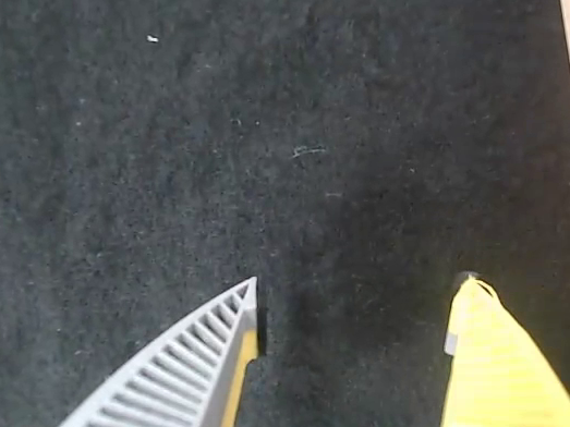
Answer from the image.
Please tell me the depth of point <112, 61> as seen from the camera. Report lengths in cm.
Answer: I'd estimate 13.4 centimetres.
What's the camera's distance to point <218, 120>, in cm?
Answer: 13.4 centimetres.
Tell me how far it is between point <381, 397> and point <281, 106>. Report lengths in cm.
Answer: Roughly 8.5 centimetres in a straight line.
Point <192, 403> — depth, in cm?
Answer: Somewhere near 8.6 centimetres.
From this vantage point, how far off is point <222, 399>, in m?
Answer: Somewhere near 0.095 metres.
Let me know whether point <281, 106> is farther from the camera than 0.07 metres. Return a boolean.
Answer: true
